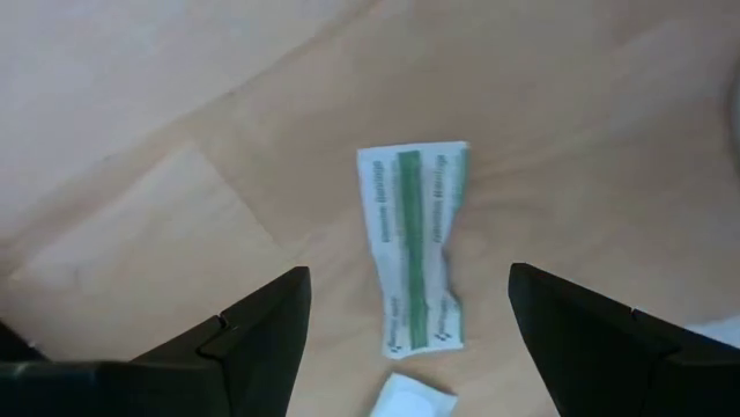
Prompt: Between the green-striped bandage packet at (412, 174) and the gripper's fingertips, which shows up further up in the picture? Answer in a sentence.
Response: The green-striped bandage packet at (412, 174) is further up in the picture.

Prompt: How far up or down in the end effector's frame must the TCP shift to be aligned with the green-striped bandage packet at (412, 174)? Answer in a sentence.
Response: The gripper's vertical error to the green-striped bandage packet at (412, 174), expressed in its own frame, is 26 millimeters up.

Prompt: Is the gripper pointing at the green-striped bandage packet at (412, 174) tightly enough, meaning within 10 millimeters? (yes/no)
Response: no

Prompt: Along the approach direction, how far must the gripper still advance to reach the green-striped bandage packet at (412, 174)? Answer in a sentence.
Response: Only counting the approach direction, the green-striped bandage packet at (412, 174) is forward of the fingertip plane by 21 millimeters.

